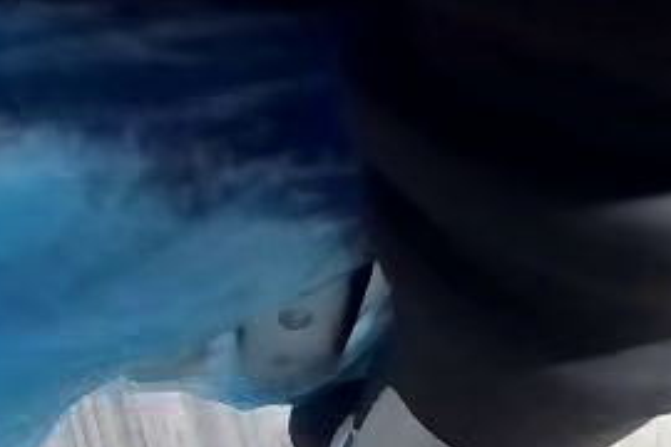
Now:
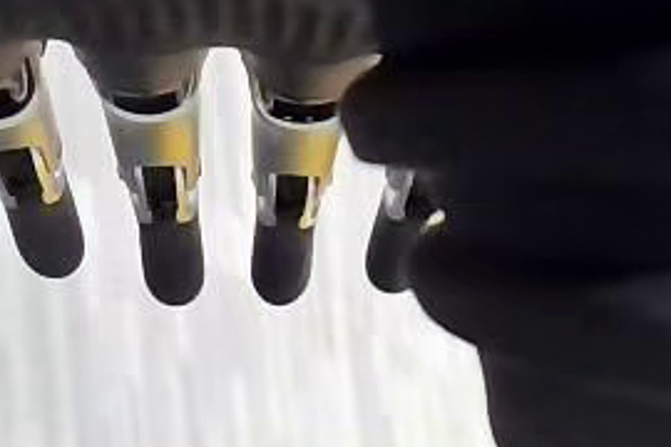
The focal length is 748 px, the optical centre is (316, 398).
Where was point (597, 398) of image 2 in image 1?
on the gripper
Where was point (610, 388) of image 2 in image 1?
on the gripper
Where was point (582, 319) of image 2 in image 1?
on the gripper
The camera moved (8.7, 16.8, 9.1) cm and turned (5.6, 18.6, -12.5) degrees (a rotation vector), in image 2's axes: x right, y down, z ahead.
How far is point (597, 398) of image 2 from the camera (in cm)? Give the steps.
In image 1: it moves with the camera, so can't triangulate
Estimated depth ≈ 6.4 cm
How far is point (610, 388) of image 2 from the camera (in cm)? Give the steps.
In image 1: it moves with the camera, so can't triangulate
Estimated depth ≈ 6.3 cm
